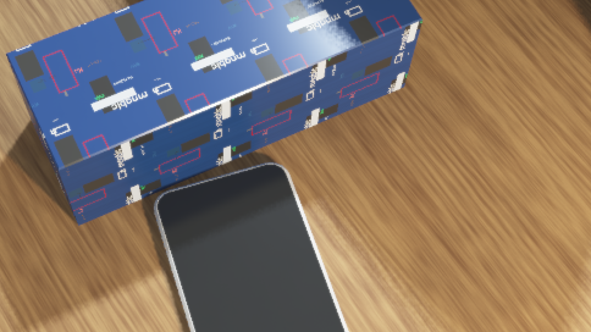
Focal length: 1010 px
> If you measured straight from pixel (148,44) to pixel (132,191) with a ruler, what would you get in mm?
roughly 79 mm
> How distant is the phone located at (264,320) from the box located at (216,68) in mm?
roughly 129 mm
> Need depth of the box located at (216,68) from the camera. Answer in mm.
roughly 507 mm
